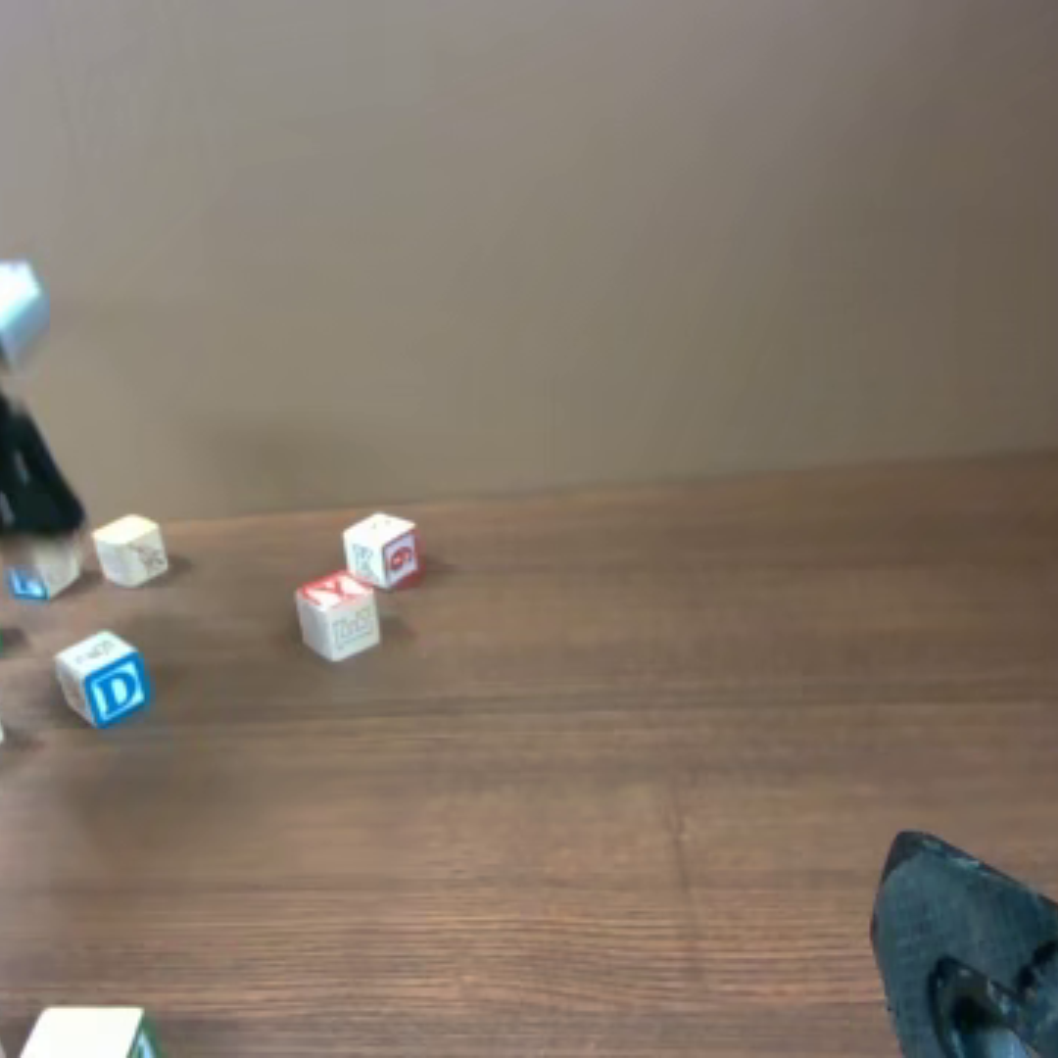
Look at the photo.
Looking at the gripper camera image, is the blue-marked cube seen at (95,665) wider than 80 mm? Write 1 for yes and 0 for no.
0
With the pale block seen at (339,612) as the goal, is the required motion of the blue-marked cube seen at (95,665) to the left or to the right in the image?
right
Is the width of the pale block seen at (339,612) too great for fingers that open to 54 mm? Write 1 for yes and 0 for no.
0
